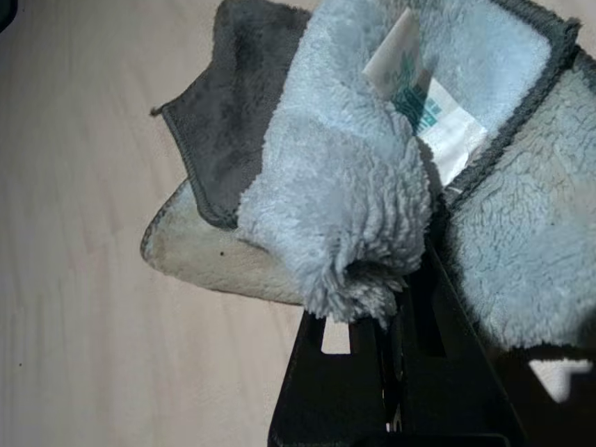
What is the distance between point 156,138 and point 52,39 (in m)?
0.155

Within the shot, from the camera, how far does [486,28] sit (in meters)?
0.119

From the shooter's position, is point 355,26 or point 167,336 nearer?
point 355,26

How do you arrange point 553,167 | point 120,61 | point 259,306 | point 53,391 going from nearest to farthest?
point 553,167 → point 259,306 → point 53,391 → point 120,61

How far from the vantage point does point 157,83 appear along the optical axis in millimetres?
252

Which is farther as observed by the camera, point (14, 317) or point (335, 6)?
point (14, 317)

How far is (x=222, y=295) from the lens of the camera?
0.188m

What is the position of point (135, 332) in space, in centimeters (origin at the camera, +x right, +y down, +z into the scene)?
(-7.2, 4.9, 20.8)

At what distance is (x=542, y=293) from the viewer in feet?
0.342

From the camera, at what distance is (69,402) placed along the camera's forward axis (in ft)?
0.715

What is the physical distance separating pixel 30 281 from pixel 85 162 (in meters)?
0.073

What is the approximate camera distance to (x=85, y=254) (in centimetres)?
24.2

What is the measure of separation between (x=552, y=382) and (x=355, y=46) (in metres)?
0.107

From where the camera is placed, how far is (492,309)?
10.8cm

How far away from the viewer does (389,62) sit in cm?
11.9

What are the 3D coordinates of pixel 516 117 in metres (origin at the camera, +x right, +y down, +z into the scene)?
(0.056, -0.027, 0.113)

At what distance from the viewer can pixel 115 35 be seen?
287 mm

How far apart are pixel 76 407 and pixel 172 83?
16.5 centimetres

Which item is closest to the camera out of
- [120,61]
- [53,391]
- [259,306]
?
[259,306]

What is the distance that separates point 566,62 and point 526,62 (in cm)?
1.1

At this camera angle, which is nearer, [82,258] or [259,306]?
[259,306]

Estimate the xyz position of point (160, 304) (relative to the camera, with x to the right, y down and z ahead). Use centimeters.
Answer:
(-6.1, 3.6, 20.5)

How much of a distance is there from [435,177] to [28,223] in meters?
0.253
